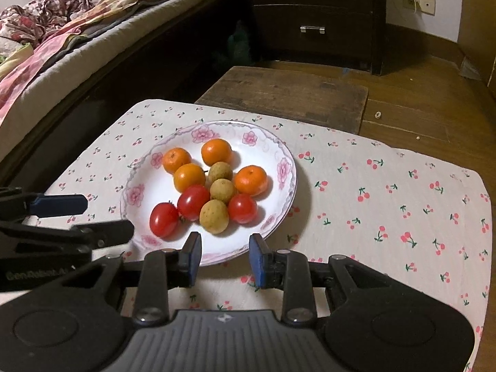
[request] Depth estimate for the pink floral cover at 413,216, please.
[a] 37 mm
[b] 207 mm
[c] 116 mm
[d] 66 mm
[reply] b
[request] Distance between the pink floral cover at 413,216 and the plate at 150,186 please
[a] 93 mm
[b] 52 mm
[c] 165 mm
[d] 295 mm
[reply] d
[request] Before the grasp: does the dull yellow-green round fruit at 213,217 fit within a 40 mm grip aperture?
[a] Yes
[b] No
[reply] a
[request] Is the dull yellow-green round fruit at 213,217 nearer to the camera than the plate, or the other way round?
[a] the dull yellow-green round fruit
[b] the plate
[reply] a
